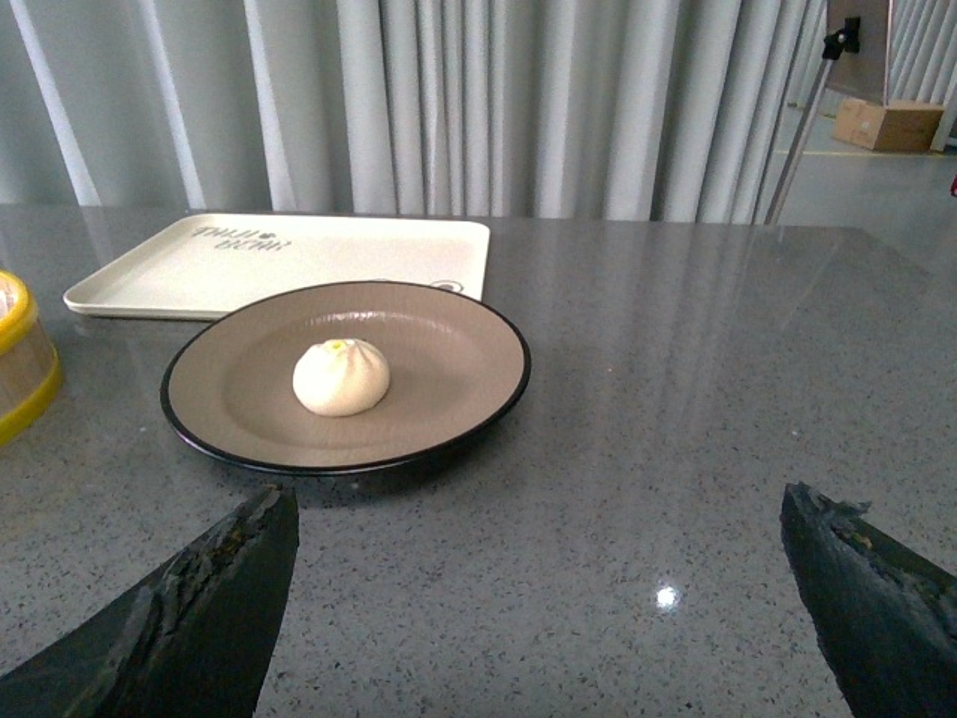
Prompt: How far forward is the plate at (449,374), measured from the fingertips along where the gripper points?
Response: 26.3 centimeters along the approach axis.

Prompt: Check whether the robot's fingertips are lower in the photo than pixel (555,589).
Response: No.

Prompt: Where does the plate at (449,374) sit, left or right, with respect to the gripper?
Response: Should be left.

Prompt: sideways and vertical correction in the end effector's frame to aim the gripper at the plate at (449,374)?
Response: You'd move 2.9 centimeters left and 13.2 centimeters down.

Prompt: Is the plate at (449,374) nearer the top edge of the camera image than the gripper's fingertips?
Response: Yes.

